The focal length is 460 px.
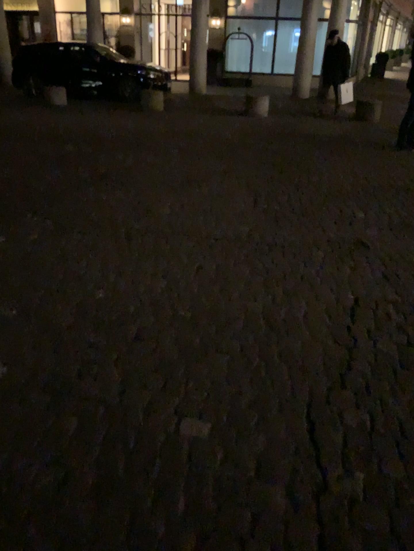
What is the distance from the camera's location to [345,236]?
3.44m

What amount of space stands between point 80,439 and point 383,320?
1.59m

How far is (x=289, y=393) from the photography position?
1.82 meters

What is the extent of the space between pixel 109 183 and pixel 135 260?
1.87 m

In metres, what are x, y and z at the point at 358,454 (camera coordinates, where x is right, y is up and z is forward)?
(0.51, -0.63, 1.56)

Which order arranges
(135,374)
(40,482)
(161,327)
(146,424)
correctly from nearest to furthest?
1. (40,482)
2. (146,424)
3. (135,374)
4. (161,327)

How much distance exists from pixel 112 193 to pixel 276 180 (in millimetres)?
1691

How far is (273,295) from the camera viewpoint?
8.38ft

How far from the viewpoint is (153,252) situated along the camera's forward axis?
302cm

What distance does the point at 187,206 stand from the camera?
3898mm

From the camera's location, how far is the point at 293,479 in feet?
4.73

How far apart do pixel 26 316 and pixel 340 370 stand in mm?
1490

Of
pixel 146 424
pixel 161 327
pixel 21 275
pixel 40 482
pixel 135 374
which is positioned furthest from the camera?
pixel 21 275

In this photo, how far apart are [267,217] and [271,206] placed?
0.29 m

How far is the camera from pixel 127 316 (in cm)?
228

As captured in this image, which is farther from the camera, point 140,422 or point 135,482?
point 140,422

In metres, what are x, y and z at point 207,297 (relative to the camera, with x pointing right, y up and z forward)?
(0.00, -0.15, 2.50)

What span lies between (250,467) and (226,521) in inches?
8.2

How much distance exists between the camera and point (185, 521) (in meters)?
1.31

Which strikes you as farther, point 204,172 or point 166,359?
point 204,172

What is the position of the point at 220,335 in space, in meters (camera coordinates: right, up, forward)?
(0.06, -0.31, 2.16)

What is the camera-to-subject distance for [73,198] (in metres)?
4.01
